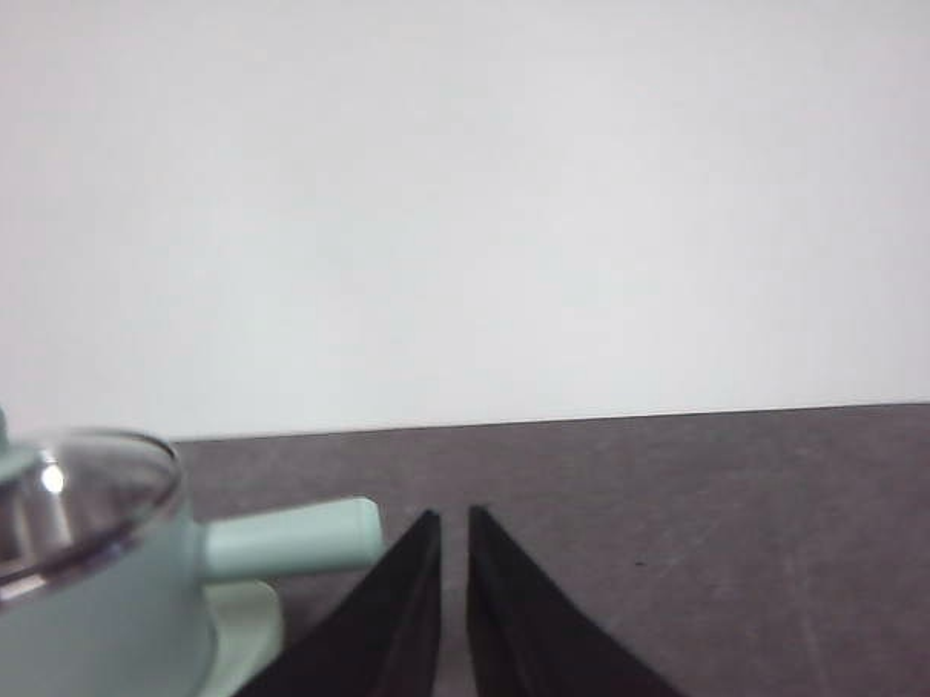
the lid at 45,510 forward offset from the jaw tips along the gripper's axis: 159 mm.
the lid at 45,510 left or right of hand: Left.
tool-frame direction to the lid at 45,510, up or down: Down.
